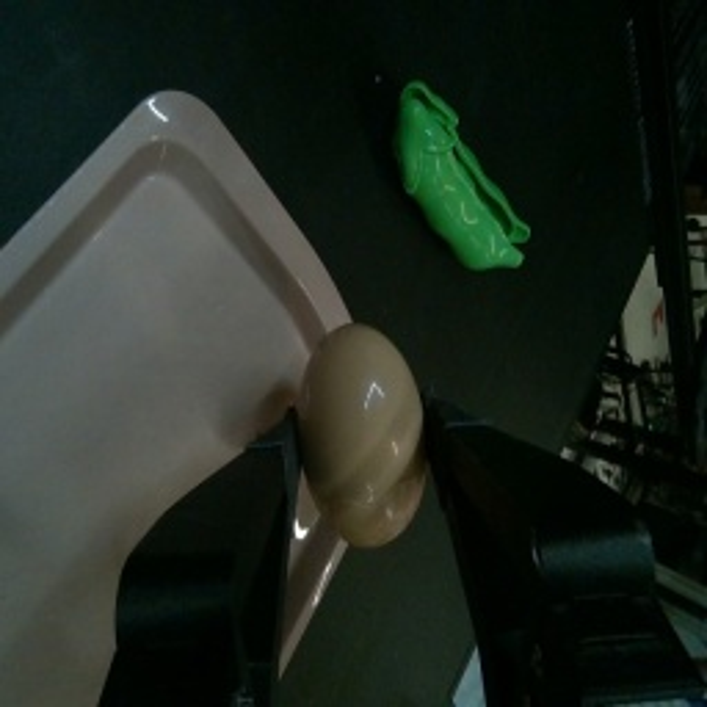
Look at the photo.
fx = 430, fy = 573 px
Tell me the distance between the spot at pixel (202, 451) and the spot at pixel (479, 42). Use centimetres. Leave out the unit.
=> 21.8
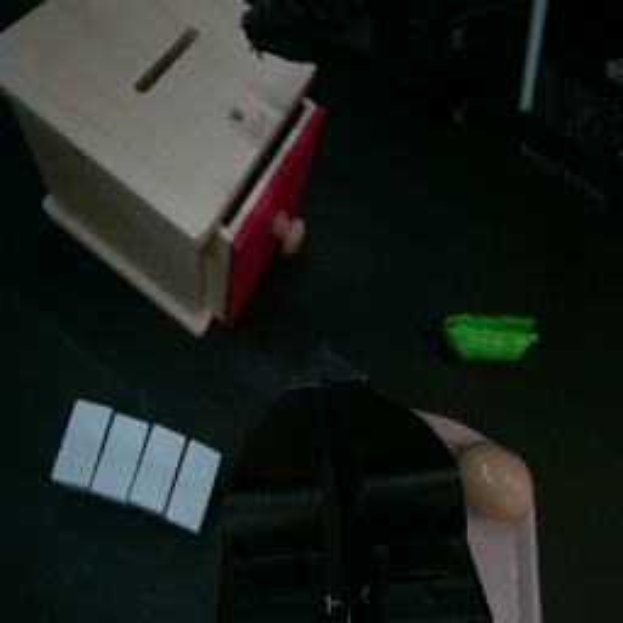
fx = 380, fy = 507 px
Tell me the distance between the spot at pixel (414, 261) and the spot at pixel (563, 188). Use centimetres. Leave out the unit.
=> 26.8
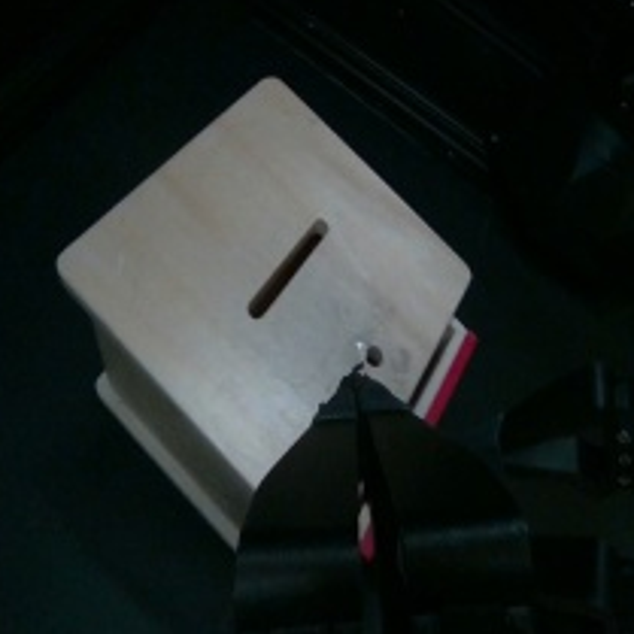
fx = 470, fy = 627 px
Tell me the distance between the spot at pixel (277, 128) and the spot at pixel (414, 508). Use centimetres. Leave out the unit.
=> 22.9
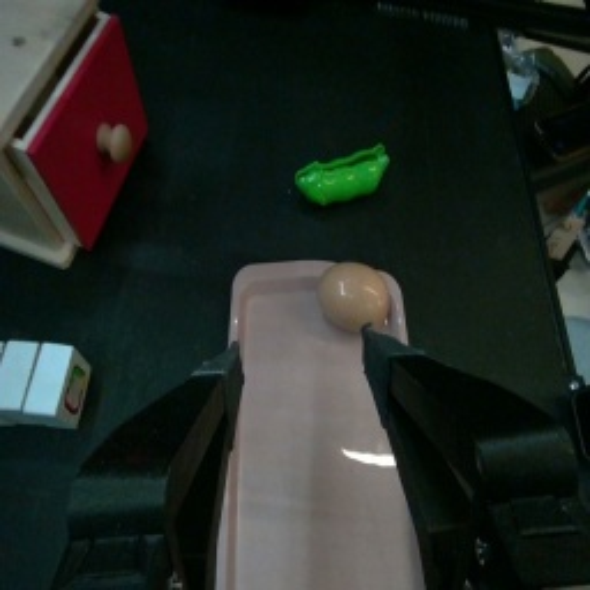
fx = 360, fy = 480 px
Tell me the distance between the spot at pixel (570, 494) and the spot at pixel (21, 535). Use centimetres. Leave out the unit.
=> 30.3
